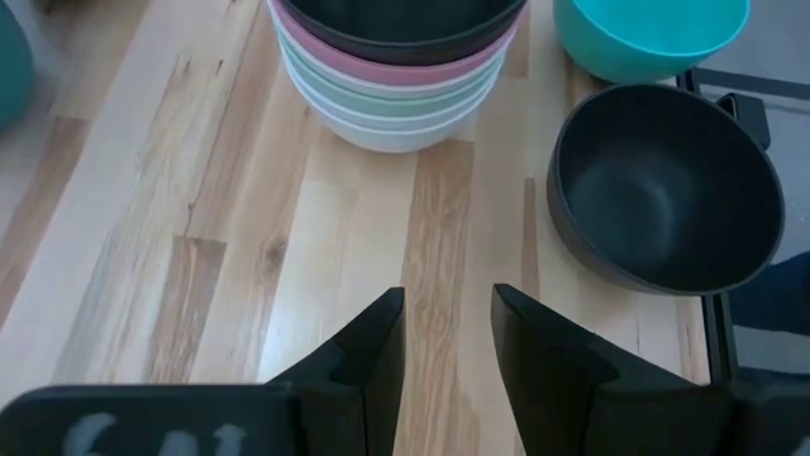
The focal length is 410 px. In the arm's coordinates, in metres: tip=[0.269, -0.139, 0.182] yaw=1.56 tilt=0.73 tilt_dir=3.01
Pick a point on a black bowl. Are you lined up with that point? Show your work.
Black bowl: pixel (395, 32)
Where the gripper would land if lowered straight down: (395, 359)
Gap right in the picture: about -0.010 m
Gap up in the picture: about 0.189 m
Picture right, in the arm's axes = (cos(yaw), sin(yaw)) = (cos(1.56), sin(1.56)) = (0.011, 1.000)
Picture up, in the arm's axes = (-sin(yaw), cos(yaw)) = (-1.000, 0.011)
Move = gap right * picture right + gap up * picture up = -0.010 * (0.011, 1.000) + 0.189 * (-1.000, 0.011) = (-0.189, -0.008) m
New position = tip + move = (0.269, -0.139) + (-0.189, -0.008) = (0.080, -0.147) m
Distance to move = sqrt((-0.189)^2 + (-0.008)^2) = 0.189 m
Lined up (within 0.02 m)? 0.189 >= 0.02, so no
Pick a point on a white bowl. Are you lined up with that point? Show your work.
White bowl: pixel (377, 122)
Where the gripper would land if lowered straight down: (395, 359)
Gap right in the picture: about -0.018 m
Gap up in the picture: about 0.134 m
Picture right, in the arm's axes = (cos(yaw), sin(yaw)) = (cos(1.56), sin(1.56)) = (0.011, 1.000)
Picture up, in the arm's axes = (-sin(yaw), cos(yaw)) = (-1.000, 0.011)
Move = gap right * picture right + gap up * picture up = -0.018 * (0.011, 1.000) + 0.134 * (-1.000, 0.011) = (-0.134, -0.017) m
New position = tip + move = (0.269, -0.139) + (-0.134, -0.017) = (0.135, -0.156) m
Distance to move = sqrt((-0.134)^2 + (-0.017)^2) = 0.135 m
Lined up (within 0.02 m)? 0.135 >= 0.02, so no
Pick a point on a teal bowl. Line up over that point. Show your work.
Teal bowl: pixel (23, 61)
Where the gripper would land if lowered straight down: (395, 359)
Gap right in the picture: about -0.277 m
Gap up in the picture: about 0.201 m
Picture right, in the arm's axes = (cos(yaw), sin(yaw)) = (cos(1.56), sin(1.56)) = (0.011, 1.000)
Picture up, in the arm's axes = (-sin(yaw), cos(yaw)) = (-1.000, 0.011)
Move = gap right * picture right + gap up * picture up = -0.277 * (0.011, 1.000) + 0.201 * (-1.000, 0.011) = (-0.204, -0.275) m
New position = tip + move = (0.269, -0.139) + (-0.204, -0.275) = (0.065, -0.414) m
Distance to move = sqrt((-0.204)^2 + (-0.275)^2) = 0.342 m
Lined up before moving (within 0.02 m)? 0.342 >= 0.02, so no
